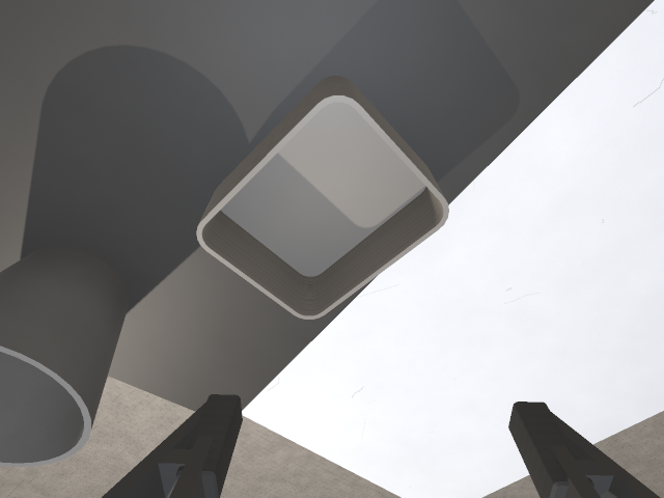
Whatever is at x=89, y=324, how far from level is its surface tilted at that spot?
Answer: 81°
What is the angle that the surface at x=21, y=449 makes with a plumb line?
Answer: 9°
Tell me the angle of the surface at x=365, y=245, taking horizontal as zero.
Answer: 89°
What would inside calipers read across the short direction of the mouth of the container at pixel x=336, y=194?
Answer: 2.7 inches
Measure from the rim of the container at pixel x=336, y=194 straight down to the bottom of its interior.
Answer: 1.3 inches
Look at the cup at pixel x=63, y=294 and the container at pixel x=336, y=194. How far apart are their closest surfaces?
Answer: 2.6 inches
